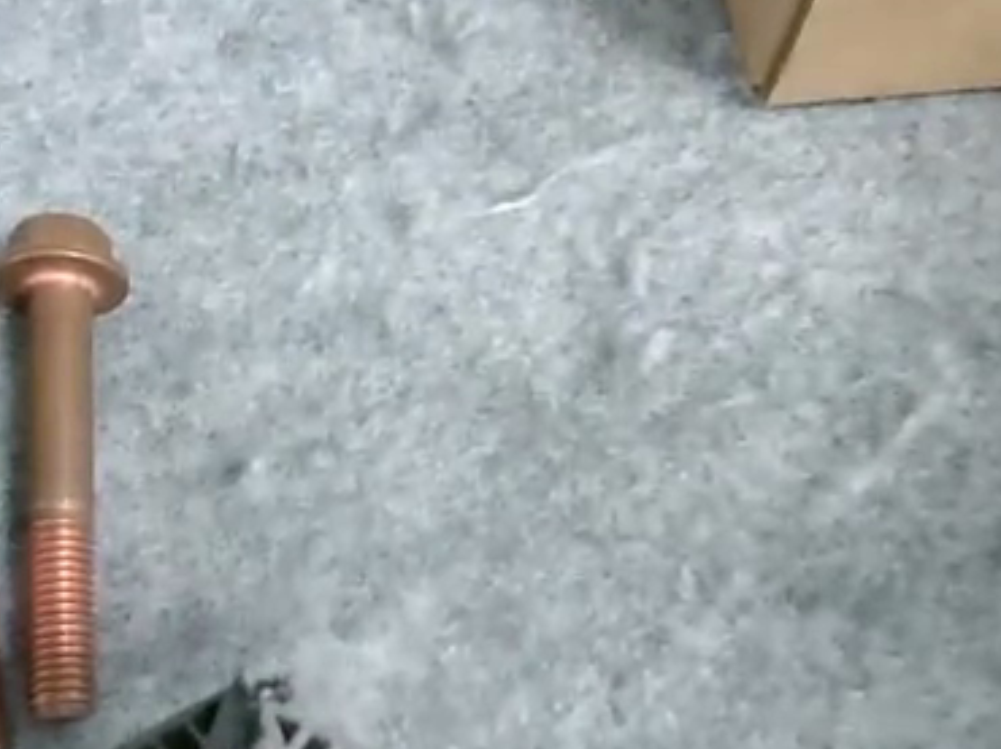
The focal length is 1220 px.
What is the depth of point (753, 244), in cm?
19.2
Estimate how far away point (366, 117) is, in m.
0.203
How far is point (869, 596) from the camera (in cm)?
17.0
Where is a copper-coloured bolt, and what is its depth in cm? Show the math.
Pixel: (58, 271)
Opposite edges: (54, 214), (94, 682)
Size in the image = sqrt((94 - 54)^2 + (682 - 214)^2) = 470 px
True size ≈ 6.9 cm
Depth = focal length * true size / size in the image = 1220 * 6.9 / 470 = 17.9 cm
